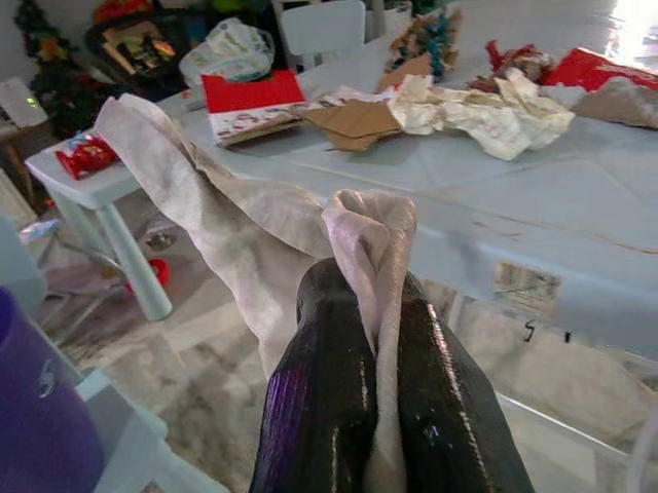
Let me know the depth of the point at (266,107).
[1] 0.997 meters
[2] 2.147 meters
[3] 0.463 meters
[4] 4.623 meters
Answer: [3] 0.463 meters
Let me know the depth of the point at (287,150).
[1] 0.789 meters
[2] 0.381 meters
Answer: [2] 0.381 meters
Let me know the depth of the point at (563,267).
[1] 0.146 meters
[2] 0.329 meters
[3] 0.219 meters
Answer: [3] 0.219 meters
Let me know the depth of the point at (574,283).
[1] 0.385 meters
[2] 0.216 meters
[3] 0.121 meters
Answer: [2] 0.216 meters
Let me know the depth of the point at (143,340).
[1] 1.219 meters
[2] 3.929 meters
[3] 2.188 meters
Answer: [1] 1.219 meters
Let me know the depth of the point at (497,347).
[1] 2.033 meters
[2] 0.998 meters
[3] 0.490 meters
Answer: [2] 0.998 meters
